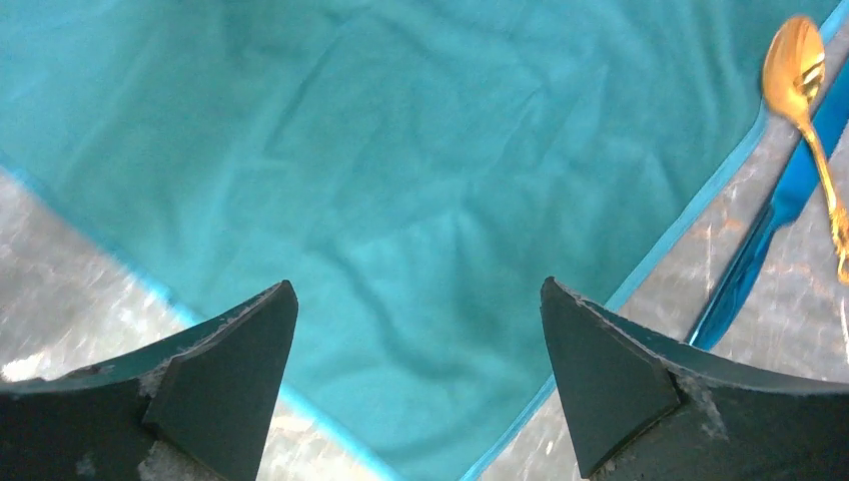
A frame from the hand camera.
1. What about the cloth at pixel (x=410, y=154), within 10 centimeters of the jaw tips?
No.
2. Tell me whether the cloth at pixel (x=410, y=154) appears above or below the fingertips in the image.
Above.
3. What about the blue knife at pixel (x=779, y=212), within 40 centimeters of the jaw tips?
Yes.
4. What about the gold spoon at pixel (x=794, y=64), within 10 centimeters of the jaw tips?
No.
